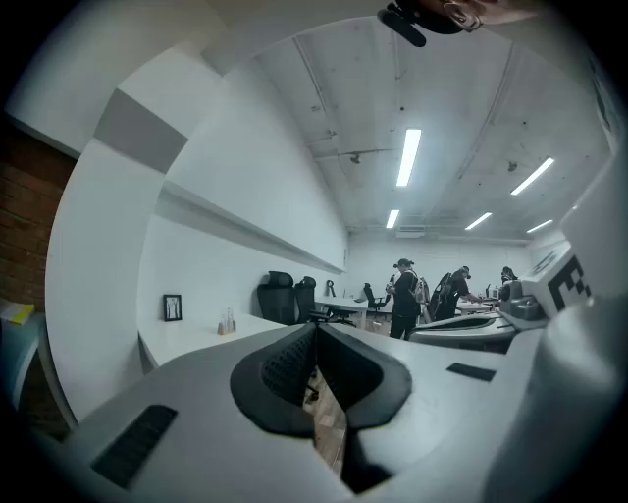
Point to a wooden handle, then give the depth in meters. Not in this picture.
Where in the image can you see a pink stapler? Not in view.
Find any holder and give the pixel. (227,323)
